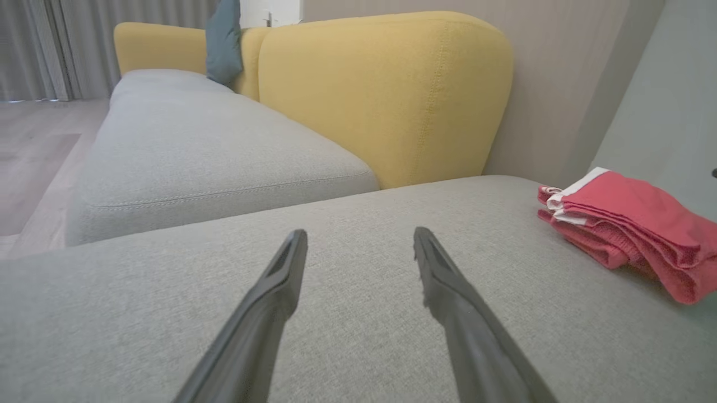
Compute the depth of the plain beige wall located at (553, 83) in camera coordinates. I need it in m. Around 0.631 m.
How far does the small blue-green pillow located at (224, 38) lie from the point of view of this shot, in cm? 143.9 cm or so.
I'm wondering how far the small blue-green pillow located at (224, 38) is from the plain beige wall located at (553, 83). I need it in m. I get 1.568 m.
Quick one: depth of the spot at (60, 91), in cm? Around 233.2 cm.
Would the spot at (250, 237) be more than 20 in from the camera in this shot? Nope.
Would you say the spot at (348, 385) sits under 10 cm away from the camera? Nope.
